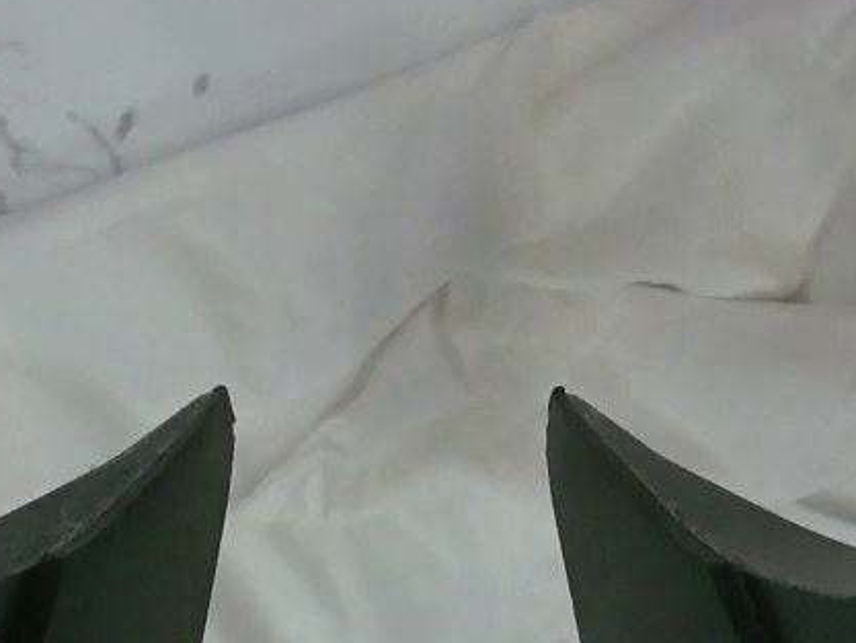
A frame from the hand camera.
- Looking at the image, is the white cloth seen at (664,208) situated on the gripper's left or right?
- Right.
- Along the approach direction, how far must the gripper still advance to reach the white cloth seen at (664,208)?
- 86 mm.
